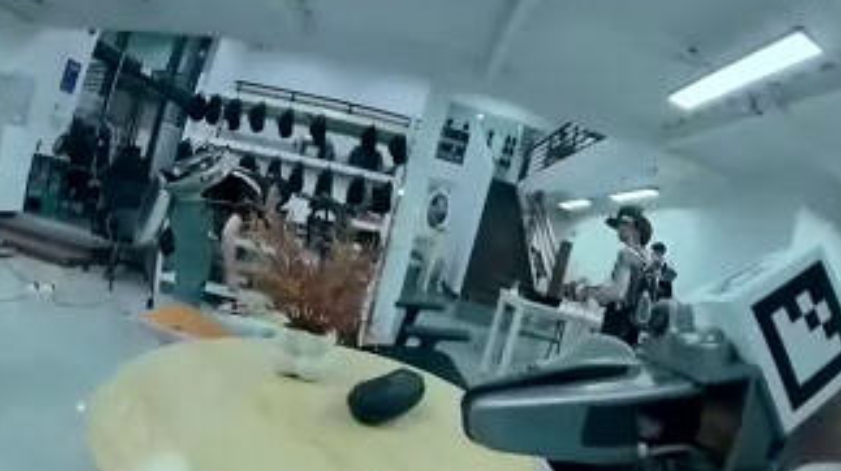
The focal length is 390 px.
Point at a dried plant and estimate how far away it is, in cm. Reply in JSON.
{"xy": [321, 284], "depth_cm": 56.4}
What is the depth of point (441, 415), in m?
0.625
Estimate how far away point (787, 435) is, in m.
0.134
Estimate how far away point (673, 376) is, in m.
0.177
